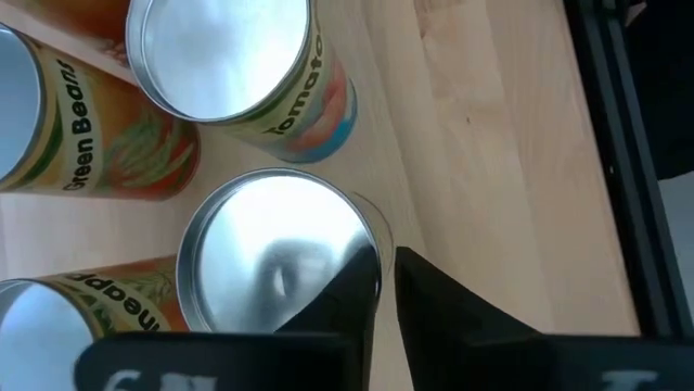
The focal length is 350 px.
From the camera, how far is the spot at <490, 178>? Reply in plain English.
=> The camera is 236 millimeters from the spot at <490, 178>.
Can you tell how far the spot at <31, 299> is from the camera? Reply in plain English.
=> About 127 millimeters from the camera.
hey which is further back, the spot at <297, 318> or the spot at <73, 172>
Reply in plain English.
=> It's the spot at <73, 172>.
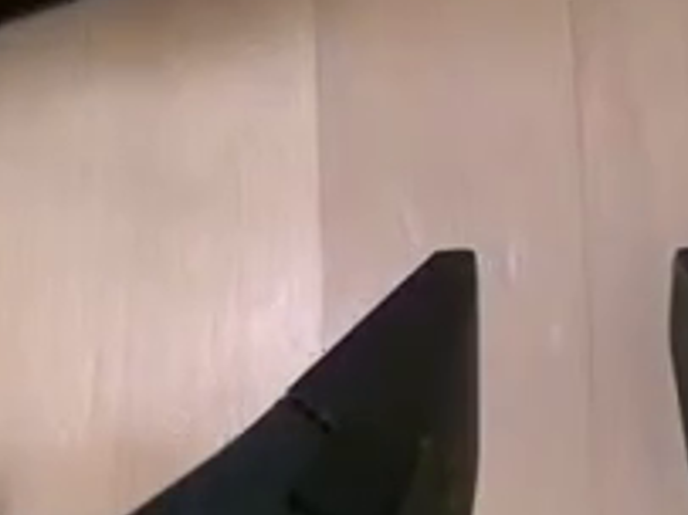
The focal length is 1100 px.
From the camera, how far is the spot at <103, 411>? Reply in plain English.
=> The camera is 208 millimeters from the spot at <103, 411>.
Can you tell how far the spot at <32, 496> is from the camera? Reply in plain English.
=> About 224 millimeters from the camera.
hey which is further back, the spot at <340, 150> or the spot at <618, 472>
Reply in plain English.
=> It's the spot at <340, 150>.
